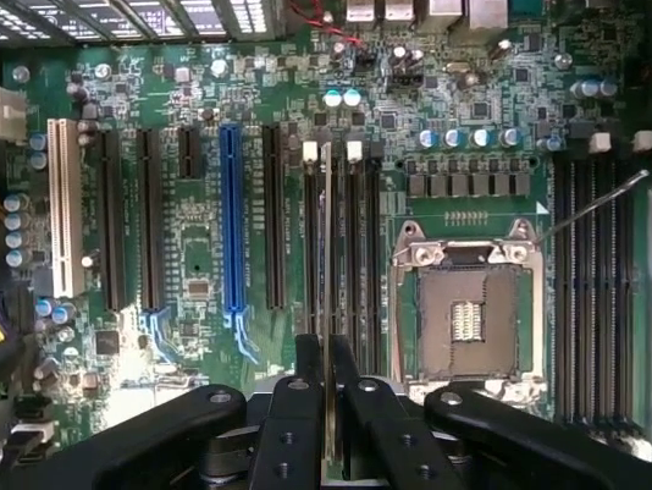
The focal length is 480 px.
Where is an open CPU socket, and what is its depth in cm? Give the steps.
Pixel: (464, 314)
Endpoints: (416, 314), (542, 313)
Apparent span = sqrt((542 - 416)**2 + (314 - 313)**2) = 126 px
Actual span ~ 6.3 cm
Distance from the camera = focal length * actual span / apparent span = 480 * 6.3 / 126 = 24.0 cm
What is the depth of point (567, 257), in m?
0.234
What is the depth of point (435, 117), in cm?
23.6
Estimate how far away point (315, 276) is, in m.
0.238
